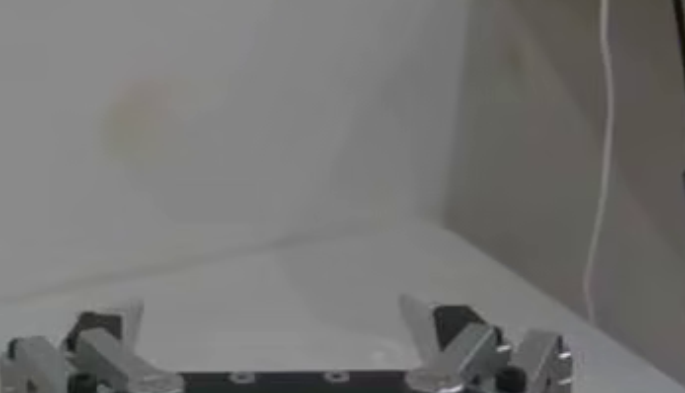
The distance between the lens and the spot at (597, 164) is 29.1 inches.
The spot at (486, 301) appears at a camera distance of 20.1 inches.
The photo places the spot at (154, 115) at a depth of 22.0 inches.
From where the picture was taken, the spot at (304, 38) is about 23.3 inches away.
From the viewpoint of this photo, the spot at (541, 117) is 27.7 inches away.
